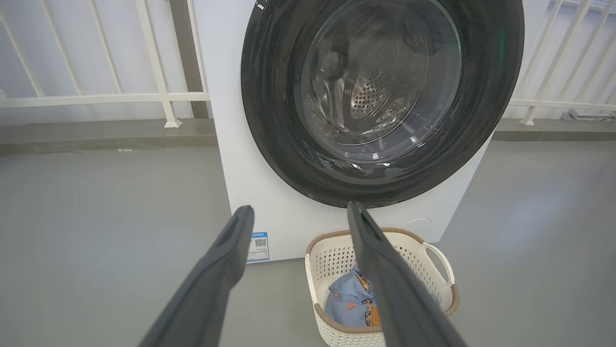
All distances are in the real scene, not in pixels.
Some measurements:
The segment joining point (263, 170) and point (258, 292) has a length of 297 millimeters.
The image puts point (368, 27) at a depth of 377 millimeters.
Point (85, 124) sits 1130 millimeters from the camera.
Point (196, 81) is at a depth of 1038 millimeters.
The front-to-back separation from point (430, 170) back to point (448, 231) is 260 millimeters.
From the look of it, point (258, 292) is 543 millimeters from the camera.
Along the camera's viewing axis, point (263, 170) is 443 millimeters out.
